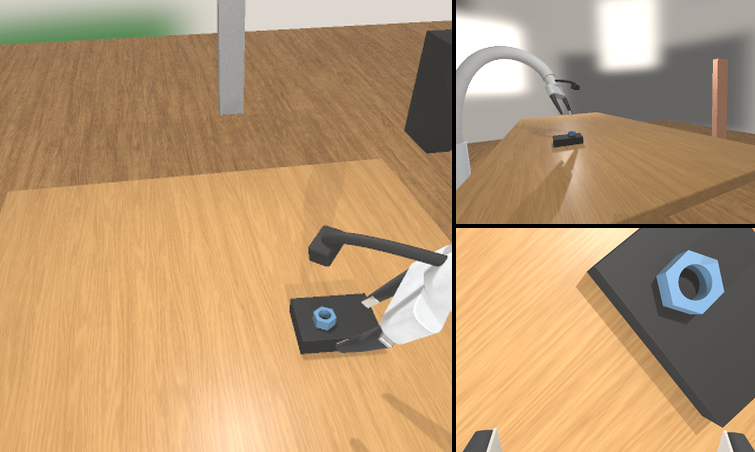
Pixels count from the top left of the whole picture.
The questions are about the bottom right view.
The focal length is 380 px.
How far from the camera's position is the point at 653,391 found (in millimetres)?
264

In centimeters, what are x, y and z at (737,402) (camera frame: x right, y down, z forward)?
(8.4, 4.0, 24.0)

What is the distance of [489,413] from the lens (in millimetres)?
244

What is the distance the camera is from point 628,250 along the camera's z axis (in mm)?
222

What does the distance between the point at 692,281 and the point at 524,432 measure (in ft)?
0.476

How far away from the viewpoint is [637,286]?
224mm

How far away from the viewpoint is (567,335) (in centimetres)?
25.0

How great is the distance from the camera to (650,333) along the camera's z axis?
0.227 m

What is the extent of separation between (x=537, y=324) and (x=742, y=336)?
13.2cm

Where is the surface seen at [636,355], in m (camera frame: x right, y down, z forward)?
(0.022, 0.010, 0.260)

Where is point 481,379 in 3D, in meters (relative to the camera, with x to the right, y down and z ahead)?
(-0.079, 0.025, 0.242)

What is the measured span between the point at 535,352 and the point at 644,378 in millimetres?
77

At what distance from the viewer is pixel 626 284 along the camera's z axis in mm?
223

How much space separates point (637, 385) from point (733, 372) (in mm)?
64

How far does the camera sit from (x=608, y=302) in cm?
25.4

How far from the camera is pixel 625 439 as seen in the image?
0.262m
